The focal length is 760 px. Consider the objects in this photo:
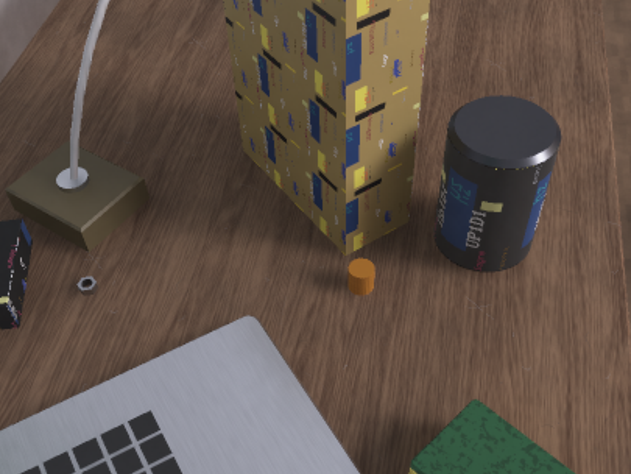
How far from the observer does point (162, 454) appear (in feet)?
1.513

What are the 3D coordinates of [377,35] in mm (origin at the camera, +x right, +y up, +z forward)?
(37, 119, 460)

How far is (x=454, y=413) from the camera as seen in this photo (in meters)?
0.490

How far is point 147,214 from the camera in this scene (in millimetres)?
624

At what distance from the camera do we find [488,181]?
50.2 cm

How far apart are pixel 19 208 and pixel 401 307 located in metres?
0.323

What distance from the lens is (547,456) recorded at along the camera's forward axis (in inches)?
16.94

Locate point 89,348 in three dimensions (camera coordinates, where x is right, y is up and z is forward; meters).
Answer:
(-0.162, -0.080, 0.534)

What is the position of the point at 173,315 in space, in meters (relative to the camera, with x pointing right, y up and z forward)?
(-0.104, -0.058, 0.551)

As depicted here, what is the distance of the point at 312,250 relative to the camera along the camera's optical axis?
59.1 cm

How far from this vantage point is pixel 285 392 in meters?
0.491

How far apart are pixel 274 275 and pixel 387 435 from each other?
157 millimetres

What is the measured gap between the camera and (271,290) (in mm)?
565

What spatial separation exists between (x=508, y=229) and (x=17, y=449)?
0.358 metres

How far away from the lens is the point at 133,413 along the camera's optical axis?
0.483 m
